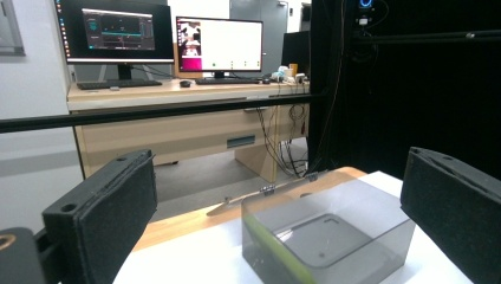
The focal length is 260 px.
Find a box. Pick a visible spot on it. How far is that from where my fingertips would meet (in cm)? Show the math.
Where the fingertips would meet: pixel (274, 156), depth ≈ 11.2 cm
Box: pixel (331, 237), depth ≈ 46.2 cm
Ahead = object depth − fingertip depth = 46.2 − 11.2 = 35.0 cm
Right of the fingertips ≈ 13.7 cm
Down from the fingertips ≈ 16.7 cm
Total distance = √(ahead² + right² + down²) = √(35.0² + 13.7² + 16.7²) = 41.1 cm
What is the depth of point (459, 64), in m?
1.129
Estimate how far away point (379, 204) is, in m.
0.436
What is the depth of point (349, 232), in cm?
47.5
